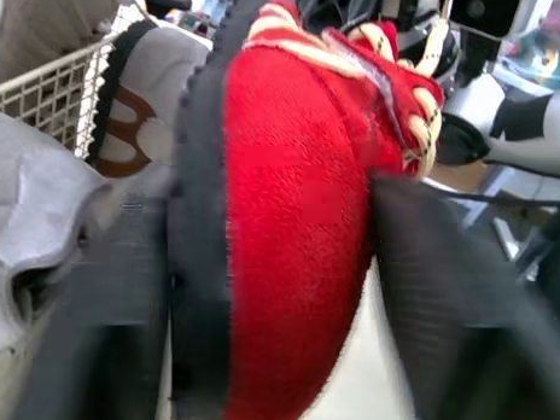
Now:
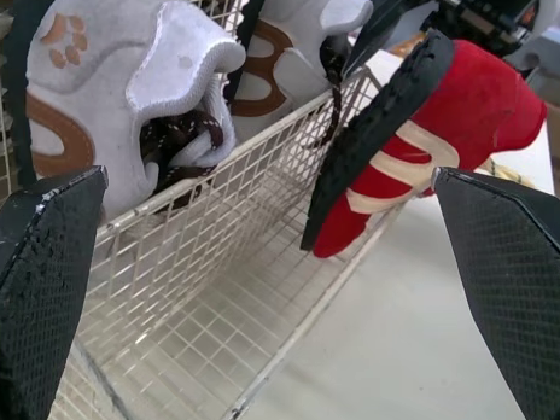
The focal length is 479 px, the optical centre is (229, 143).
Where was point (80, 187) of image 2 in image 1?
on the gripper
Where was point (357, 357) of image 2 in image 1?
hidden
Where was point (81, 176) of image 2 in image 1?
on the gripper
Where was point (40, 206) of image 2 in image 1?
on the gripper
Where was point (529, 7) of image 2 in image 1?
hidden
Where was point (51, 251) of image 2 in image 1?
on the gripper
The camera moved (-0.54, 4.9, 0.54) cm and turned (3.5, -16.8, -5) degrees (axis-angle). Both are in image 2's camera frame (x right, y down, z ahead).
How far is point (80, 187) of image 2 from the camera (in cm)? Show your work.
Same point in image 1: it moves with the camera, so can't triangulate
Estimated depth ~ 8.8 cm
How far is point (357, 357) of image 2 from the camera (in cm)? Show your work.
Same point in image 1: hidden, so can't triangulate
Estimated depth ~ 31.2 cm
